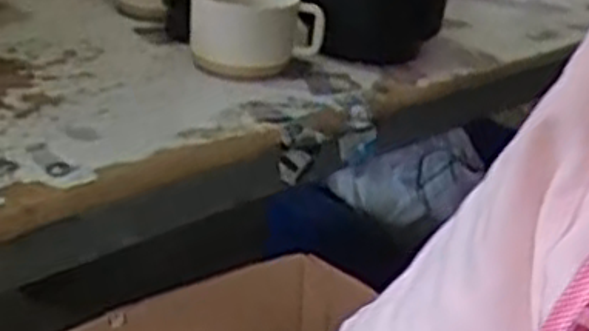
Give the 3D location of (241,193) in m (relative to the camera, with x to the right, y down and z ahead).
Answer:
(-0.039, 0.020, 0.709)

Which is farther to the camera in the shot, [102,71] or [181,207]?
[102,71]

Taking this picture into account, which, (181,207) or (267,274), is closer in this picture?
(181,207)

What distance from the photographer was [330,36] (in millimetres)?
837

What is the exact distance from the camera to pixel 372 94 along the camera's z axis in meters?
0.815

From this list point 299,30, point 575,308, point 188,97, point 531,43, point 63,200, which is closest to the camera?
point 575,308

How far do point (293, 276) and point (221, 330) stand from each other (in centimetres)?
7.8

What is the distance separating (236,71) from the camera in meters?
0.830

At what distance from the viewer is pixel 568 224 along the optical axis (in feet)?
0.888

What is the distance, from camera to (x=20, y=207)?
23.01 inches

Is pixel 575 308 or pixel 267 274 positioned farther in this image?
pixel 267 274

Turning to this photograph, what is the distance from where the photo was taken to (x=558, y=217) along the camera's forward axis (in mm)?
272

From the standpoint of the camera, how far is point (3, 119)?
2.261 feet

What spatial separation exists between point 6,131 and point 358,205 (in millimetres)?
980

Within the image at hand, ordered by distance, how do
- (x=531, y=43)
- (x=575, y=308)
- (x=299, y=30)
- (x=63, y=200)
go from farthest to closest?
(x=531, y=43) > (x=299, y=30) > (x=63, y=200) > (x=575, y=308)

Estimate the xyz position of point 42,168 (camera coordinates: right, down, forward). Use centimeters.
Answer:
(-16.5, 0.2, 62.7)

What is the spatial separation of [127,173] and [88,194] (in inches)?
1.38

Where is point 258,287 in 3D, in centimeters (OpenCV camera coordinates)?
(-3.1, 10.4, 82.0)

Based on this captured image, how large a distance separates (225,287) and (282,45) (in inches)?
8.93

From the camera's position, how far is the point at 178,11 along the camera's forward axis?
91.6 cm

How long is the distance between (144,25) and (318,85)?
0.647 ft

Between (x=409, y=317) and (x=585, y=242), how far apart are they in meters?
0.092

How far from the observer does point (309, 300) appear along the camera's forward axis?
0.859 m
